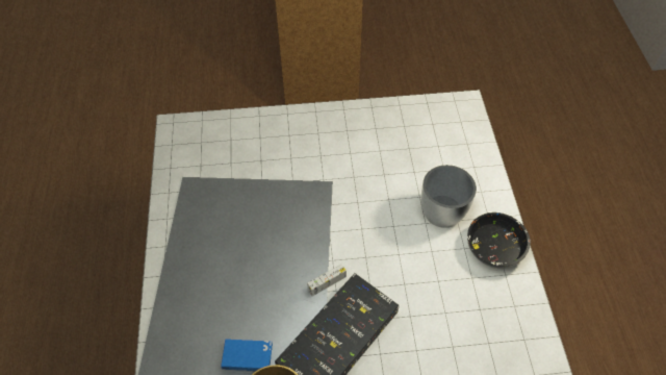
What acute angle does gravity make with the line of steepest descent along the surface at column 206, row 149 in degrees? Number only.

90

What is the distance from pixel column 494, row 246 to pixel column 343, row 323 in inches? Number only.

11

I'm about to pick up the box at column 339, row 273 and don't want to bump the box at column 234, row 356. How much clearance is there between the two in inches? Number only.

4

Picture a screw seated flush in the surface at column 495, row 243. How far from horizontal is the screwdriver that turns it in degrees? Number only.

90

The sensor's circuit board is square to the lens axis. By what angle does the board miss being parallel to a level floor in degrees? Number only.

36

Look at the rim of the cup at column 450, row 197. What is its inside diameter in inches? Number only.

3

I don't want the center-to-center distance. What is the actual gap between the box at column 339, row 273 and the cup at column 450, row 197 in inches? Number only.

6

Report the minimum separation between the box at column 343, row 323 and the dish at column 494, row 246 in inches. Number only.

6

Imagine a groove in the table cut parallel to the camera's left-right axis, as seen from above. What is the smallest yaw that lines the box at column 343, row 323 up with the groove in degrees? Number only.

50

